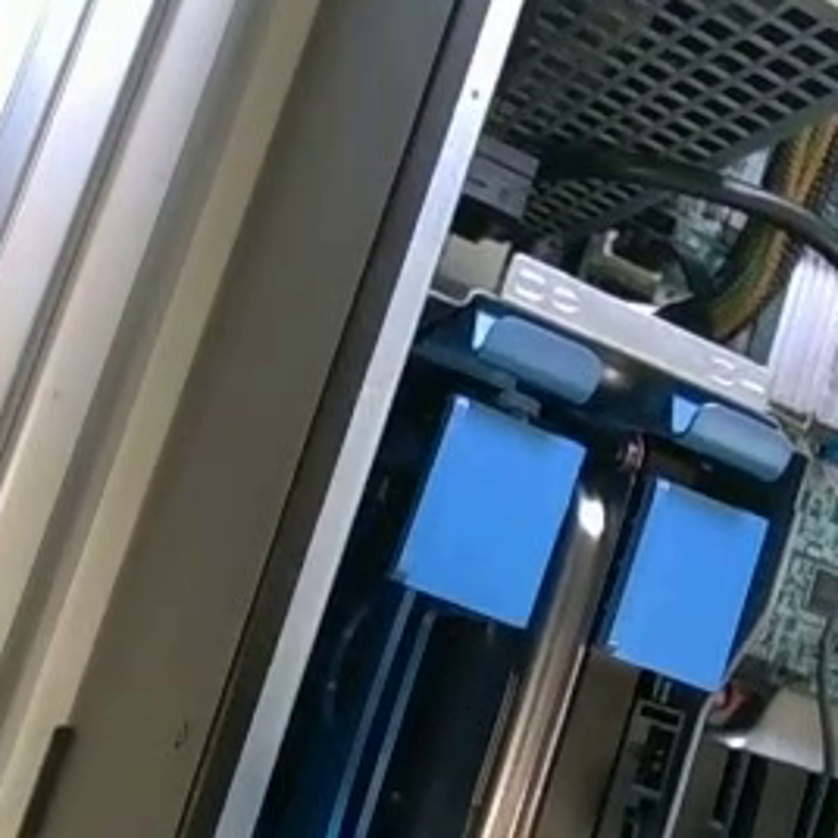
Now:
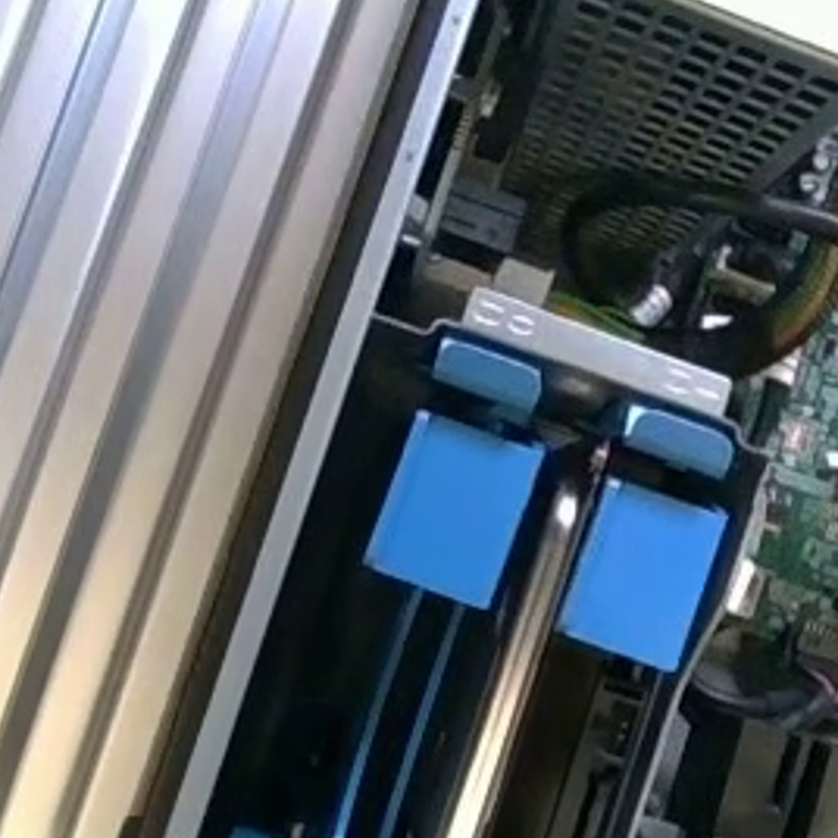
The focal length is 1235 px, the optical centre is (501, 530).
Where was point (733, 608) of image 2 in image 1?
hidden
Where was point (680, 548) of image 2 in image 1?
[723, 556]
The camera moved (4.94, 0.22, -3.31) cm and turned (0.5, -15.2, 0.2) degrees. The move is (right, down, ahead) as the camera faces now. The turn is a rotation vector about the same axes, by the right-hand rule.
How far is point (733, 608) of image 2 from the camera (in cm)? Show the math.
Match in image 1: hidden, so can't triangulate
Estimated depth ≈ 33.4 cm
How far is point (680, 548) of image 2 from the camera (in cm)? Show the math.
Match in image 1: (723, 556)
Lens distortion: small
Without the rotation = (723, 556) rotated by (-0.5, 15.2, -0.2) degrees = (1087, 568)
Disparity in x = 1087 - 680 = 407 px
Pixels from centre = 1087 - 501 = 586 px
Depth = (focal length × move right - pixels from centre × move ahead) / disparity = (1235 × 4.94 - 586 × (-3.31)) / 407 = (6100.9 - (-1939.66)) / 407 = 8040.56 / 407 = 19.8 cm
